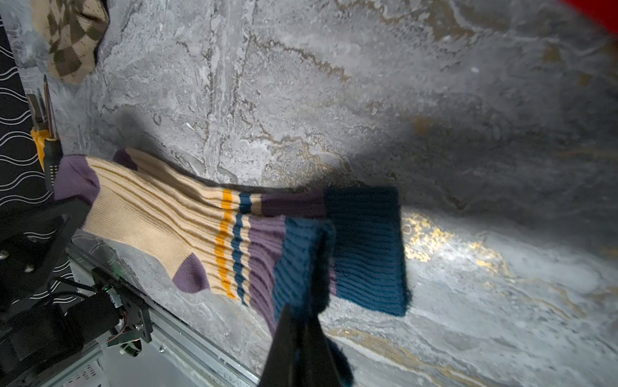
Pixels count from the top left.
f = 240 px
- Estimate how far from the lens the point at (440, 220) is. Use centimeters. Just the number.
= 12.4
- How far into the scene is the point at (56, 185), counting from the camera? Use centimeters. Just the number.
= 22.4
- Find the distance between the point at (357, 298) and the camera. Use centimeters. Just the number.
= 15.6
